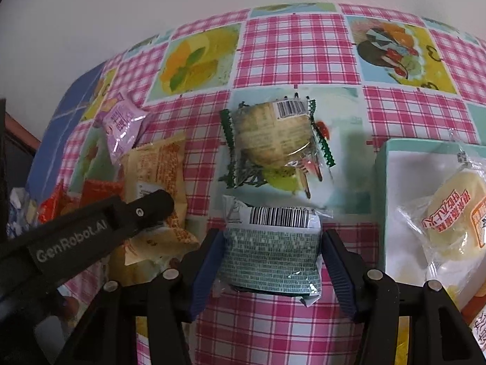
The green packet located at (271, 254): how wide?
5.1 centimetres

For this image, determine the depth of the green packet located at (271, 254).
10.7 centimetres

